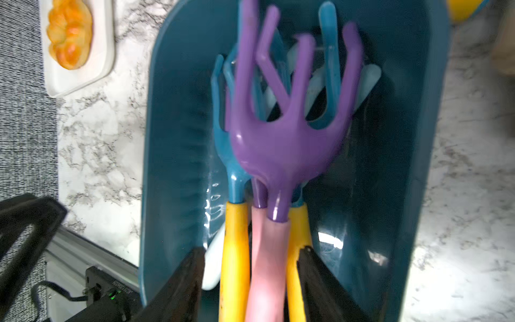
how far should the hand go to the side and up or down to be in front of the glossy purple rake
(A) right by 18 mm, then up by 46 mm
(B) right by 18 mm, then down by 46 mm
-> A
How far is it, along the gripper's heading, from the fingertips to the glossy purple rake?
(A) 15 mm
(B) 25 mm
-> B
